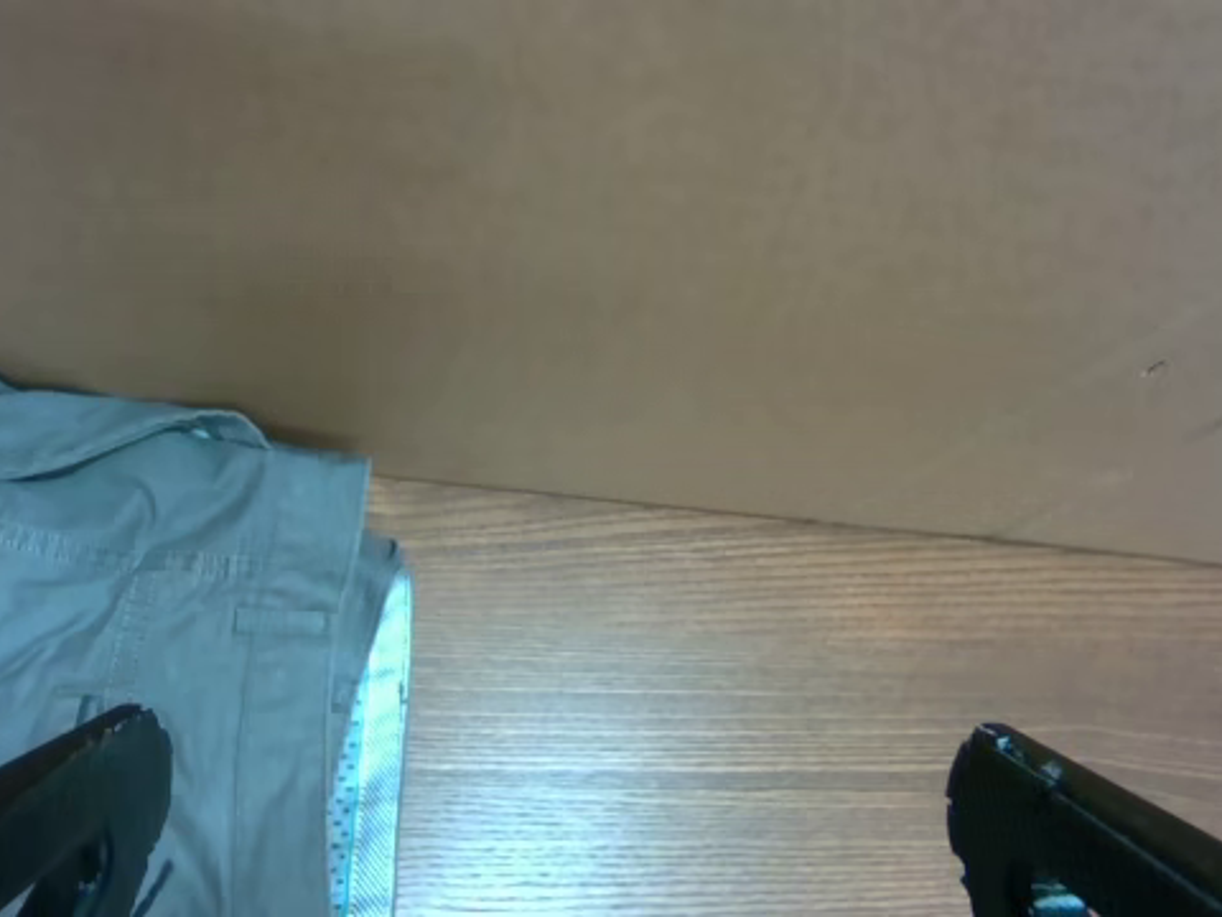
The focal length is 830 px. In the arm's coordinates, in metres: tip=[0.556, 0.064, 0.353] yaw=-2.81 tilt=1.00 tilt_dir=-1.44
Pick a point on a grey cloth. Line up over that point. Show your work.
Grey cloth: pixel (44, 556)
Where the gripper would land: (349, 882)
Gap right in the picture ≈ -0.149 m
Gap up in the picture ≈ 0.122 m
Picture right, in the arm's axes = (cos(yaw), sin(yaw)) = (cos(-2.81), sin(-2.81)) = (-0.946, -0.326)
Picture up, in the arm's axes = (-sin(yaw), cos(yaw)) = (0.326, -0.946)
Move = gap right * picture right + gap up * picture up = -0.149 * (-0.946, -0.326) + 0.122 * (0.326, -0.946) = (0.181, -0.067) m
Goal = tip + move = (0.556, 0.064) + (0.181, -0.067) = (0.737, -0.003) m
Length of the move = sqrt(0.181^2 + (-0.067)^2) = 0.193 m
Lined up before moving (within 0.02 m)? 0.193 >= 0.02, so no
